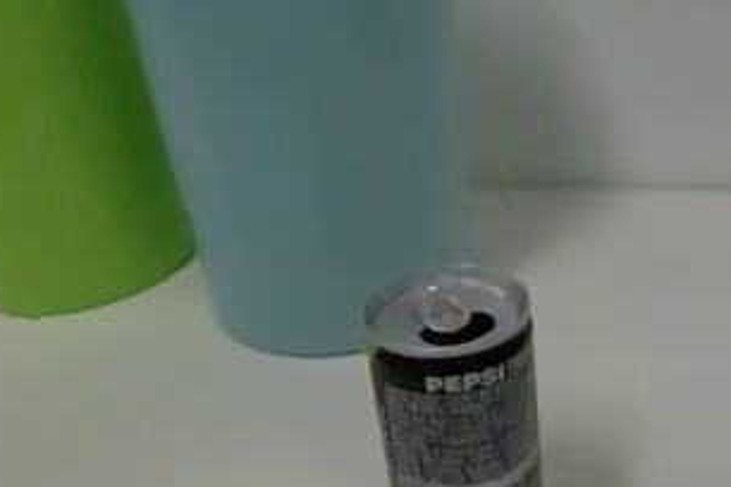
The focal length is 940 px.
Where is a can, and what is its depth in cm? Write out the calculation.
Location: (457, 428)
Edges: (382, 435), (537, 426)
Apparent size = sqrt((537 - 382)**2 + (435 - 426)**2) = 155 px
True size ~ 4.9 cm
Distance from the camera = focal length * true size / apparent size = 940 * 4.9 / 155 = 29.7 cm
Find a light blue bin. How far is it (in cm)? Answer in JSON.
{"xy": [304, 79], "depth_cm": 39.6}
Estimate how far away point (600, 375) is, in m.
0.418
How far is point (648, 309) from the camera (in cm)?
45.6
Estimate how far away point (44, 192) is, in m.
0.524
